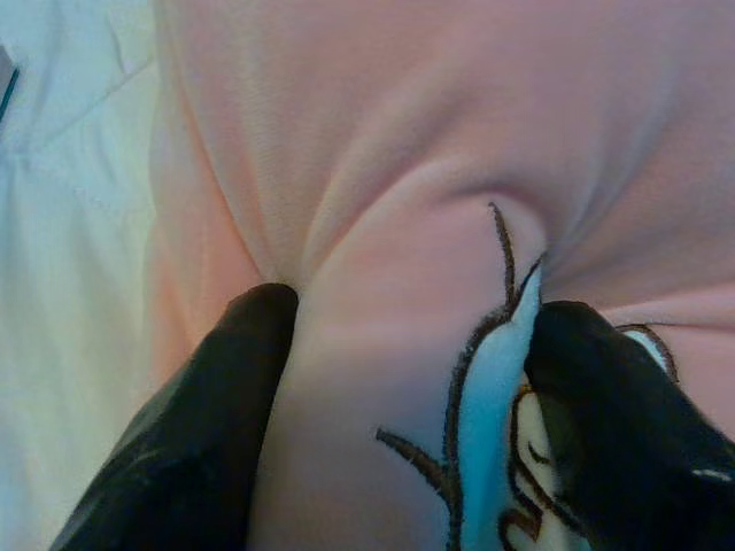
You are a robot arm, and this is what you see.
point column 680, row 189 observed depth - 85 millimetres.
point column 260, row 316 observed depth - 78 millimetres.
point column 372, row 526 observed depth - 64 millimetres.
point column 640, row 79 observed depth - 73 millimetres.
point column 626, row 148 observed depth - 78 millimetres.
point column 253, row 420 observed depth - 66 millimetres.
